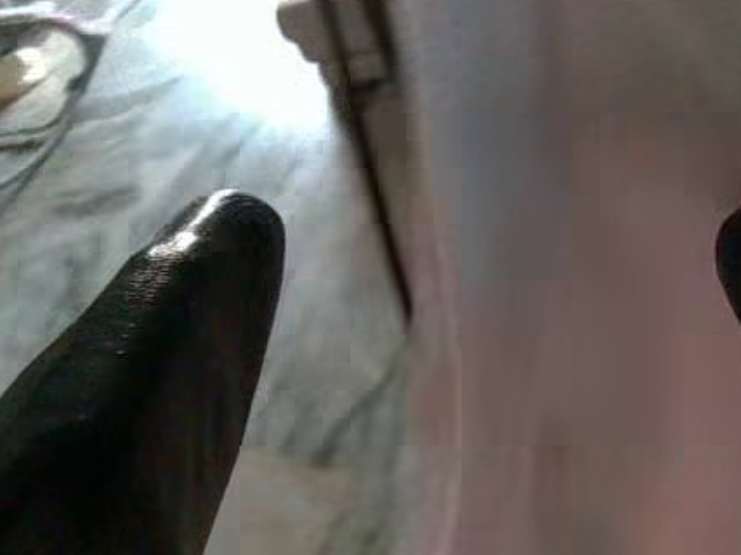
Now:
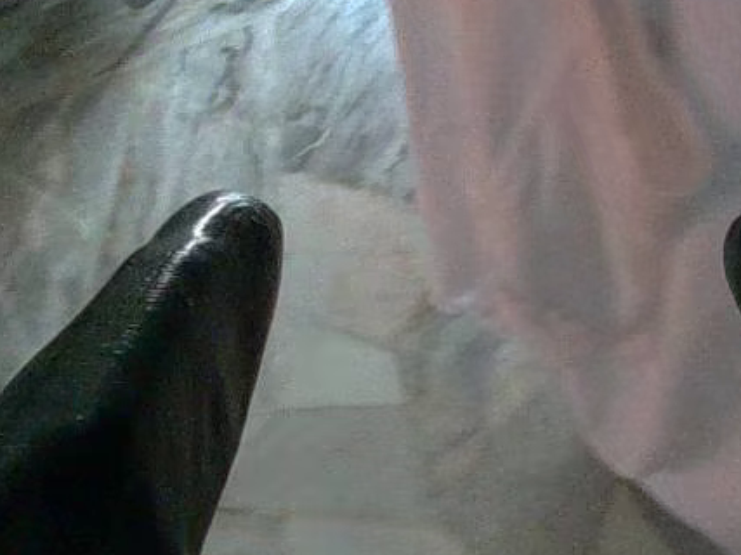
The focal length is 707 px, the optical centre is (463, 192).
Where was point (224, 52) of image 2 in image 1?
[66, 266]
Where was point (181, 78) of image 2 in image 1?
[11, 300]
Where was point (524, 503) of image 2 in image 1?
out of view
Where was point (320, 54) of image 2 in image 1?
hidden
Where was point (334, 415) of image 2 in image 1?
out of view
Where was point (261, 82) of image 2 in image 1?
hidden
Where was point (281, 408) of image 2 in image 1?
out of view
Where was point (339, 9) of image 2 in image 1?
hidden
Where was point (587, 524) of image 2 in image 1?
out of view
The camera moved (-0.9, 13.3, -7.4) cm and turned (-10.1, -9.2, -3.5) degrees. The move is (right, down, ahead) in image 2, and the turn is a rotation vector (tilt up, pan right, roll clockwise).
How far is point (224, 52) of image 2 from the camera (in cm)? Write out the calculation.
In image 1: (66, 266)
Lens distortion: small
Without the rotation = (66, 266) rotated by (10.1, 9.2, 3.5) degrees = (204, 121)
Disparity in y = 121 − 52 = 69 px
Pixels from centre = 121 − 192 = -71 px
Depth = (focal length × move down − pixels from centre × move ahead) / disparity = (707 × 13.3 − (-71) × (-7.4)) / 69 = (9403.1 − 525.4) / 69 = 8877.7 / 69 = 128.7 cm
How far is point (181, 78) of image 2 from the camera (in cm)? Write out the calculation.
In image 1: (11, 300)
Lens distortion: small
Without the rotation = (11, 300) rotated by (10.1, 9.2, 3.5) degrees = (158, 149)
Disparity in y = 149 − 78 = 71 px
Pixels from centre = 149 − 192 = -43 px
Depth = (focal length × move down − pixels from centre × move ahead) / disparity = (707 × 13.3 − (-43) × (-7.4)) / 71 = (9403.1 − 318.2) / 71 = 9084.9 / 71 = 128.0 cm
